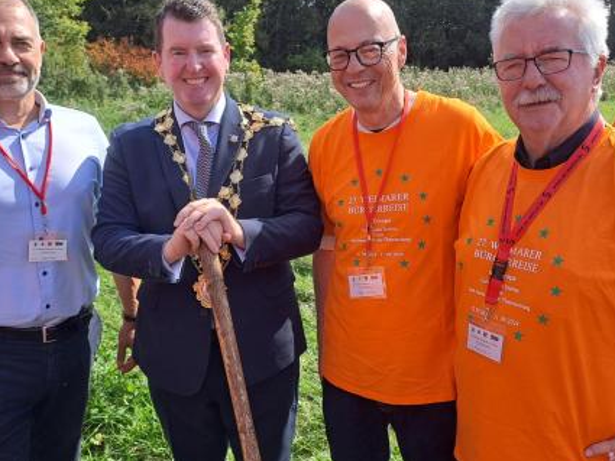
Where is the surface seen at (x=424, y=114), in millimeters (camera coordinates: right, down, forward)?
(438, -433, 2456)

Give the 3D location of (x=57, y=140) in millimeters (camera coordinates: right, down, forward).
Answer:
(-1001, -359, 2623)

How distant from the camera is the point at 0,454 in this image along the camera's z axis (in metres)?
2.39

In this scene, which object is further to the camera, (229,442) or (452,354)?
(229,442)

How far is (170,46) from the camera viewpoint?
2.38 meters

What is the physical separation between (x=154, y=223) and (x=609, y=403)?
5.24 feet

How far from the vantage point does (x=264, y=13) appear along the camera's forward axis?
3875 cm

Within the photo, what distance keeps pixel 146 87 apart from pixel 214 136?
61.3 feet

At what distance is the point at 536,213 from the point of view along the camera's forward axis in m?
1.83

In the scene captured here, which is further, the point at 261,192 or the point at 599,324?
the point at 261,192

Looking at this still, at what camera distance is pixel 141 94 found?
56.7ft

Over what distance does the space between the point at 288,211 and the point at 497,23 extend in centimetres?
100

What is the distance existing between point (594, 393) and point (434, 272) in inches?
28.1

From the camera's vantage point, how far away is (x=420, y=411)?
7.76 ft

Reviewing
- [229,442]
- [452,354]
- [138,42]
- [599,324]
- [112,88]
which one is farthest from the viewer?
[138,42]

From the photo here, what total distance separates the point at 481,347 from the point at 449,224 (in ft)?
1.80

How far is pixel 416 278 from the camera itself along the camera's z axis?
2.32m

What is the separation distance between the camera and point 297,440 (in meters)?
3.81

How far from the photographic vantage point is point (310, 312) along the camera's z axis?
5.64 metres

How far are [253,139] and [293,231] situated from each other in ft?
1.34

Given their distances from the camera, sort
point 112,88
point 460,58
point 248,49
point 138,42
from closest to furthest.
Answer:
point 112,88 → point 248,49 → point 138,42 → point 460,58

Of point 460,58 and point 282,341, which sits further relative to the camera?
point 460,58

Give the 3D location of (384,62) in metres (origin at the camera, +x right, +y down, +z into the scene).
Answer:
(0.27, -0.60, 2.35)
